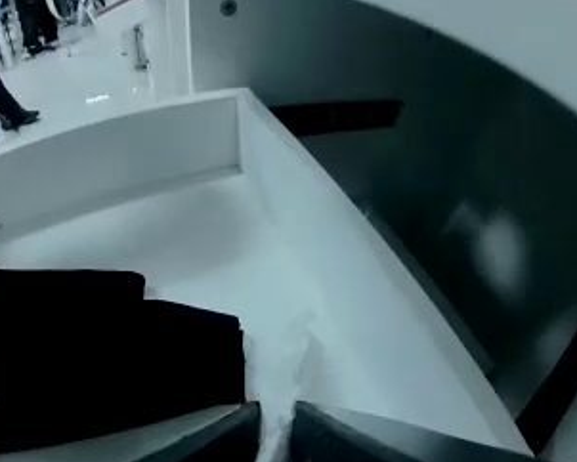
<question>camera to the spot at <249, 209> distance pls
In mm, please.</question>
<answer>239</answer>
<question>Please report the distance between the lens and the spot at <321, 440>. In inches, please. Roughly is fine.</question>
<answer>3</answer>
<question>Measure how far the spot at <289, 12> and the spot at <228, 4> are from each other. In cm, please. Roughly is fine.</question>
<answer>5</answer>
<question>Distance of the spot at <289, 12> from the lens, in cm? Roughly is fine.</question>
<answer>20</answer>
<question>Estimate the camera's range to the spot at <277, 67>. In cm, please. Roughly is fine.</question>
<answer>23</answer>
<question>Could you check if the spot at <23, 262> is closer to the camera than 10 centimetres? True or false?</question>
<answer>False</answer>
